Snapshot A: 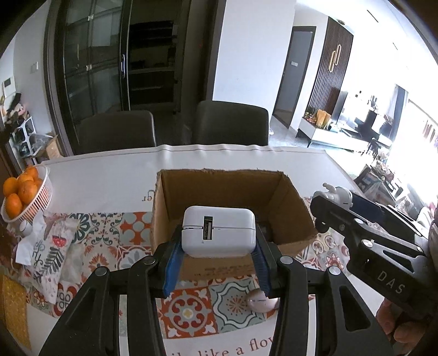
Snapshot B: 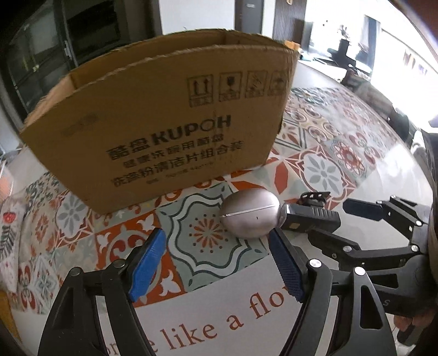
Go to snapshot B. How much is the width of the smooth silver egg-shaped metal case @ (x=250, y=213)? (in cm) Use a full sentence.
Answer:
The span of the smooth silver egg-shaped metal case @ (x=250, y=213) from edge to edge is 6.0cm.
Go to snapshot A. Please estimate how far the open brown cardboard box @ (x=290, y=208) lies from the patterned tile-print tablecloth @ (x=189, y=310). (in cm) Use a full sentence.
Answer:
Measured point to point, the open brown cardboard box @ (x=290, y=208) and the patterned tile-print tablecloth @ (x=189, y=310) are 26.8cm apart.
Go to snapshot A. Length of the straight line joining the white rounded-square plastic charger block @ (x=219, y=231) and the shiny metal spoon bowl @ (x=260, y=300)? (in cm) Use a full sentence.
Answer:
Measured in 3D, the distance from the white rounded-square plastic charger block @ (x=219, y=231) to the shiny metal spoon bowl @ (x=260, y=300) is 25.1cm.
